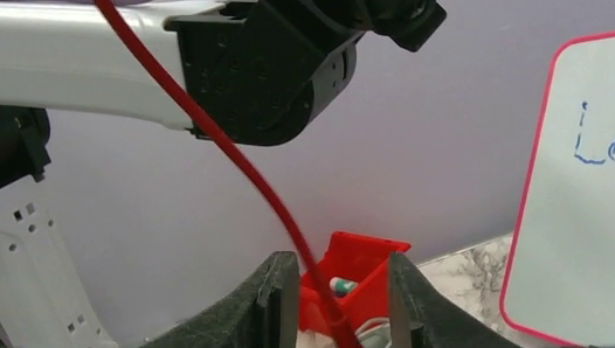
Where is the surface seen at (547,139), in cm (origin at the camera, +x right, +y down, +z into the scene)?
(24.4, -3.5, 49.3)

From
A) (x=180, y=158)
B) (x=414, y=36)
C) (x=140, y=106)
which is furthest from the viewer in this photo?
(x=180, y=158)

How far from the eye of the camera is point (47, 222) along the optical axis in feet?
1.324

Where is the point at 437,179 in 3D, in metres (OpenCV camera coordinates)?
(0.183, 0.007, 0.694)

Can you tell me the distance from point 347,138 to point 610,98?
326 millimetres

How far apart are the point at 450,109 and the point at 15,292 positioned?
51.8cm

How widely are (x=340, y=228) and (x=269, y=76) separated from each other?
514 mm

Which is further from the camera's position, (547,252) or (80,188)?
(80,188)

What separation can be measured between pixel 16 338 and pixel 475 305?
0.444 m

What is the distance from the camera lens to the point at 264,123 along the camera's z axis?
237 millimetres

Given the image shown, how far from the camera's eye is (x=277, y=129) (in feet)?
0.791

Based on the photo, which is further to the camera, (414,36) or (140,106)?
(140,106)

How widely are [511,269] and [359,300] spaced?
16.3cm

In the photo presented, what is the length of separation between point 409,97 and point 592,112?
0.247 metres

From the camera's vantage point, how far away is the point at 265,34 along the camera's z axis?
0.721 ft

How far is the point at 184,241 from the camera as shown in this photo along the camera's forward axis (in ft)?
2.437

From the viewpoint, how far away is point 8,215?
1.232ft

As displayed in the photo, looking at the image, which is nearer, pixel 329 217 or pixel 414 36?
pixel 414 36

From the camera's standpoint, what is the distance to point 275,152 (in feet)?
2.266

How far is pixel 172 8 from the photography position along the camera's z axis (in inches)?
10.27

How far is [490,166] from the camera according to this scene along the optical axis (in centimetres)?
68.5

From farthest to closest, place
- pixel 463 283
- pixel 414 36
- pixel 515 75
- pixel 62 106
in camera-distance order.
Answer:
pixel 515 75 > pixel 463 283 > pixel 62 106 > pixel 414 36

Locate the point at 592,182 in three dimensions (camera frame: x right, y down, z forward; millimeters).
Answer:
(262, 8, 441)
